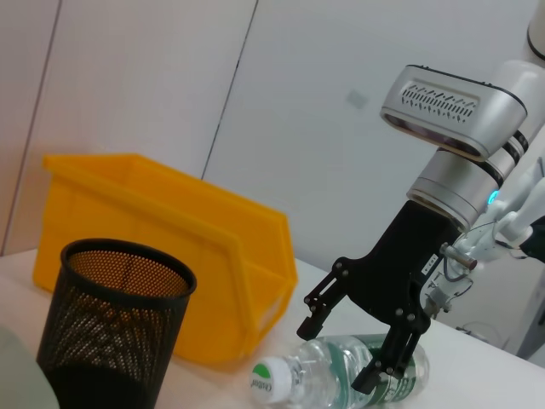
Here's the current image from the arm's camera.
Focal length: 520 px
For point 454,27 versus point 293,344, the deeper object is point 454,27.
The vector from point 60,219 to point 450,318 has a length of 2006 mm.
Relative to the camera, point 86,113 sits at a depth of 537 mm.
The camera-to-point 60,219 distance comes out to 445 mm.
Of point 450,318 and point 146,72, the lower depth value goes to point 146,72.
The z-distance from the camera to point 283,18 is 802 mm.
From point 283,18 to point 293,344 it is 510 mm.
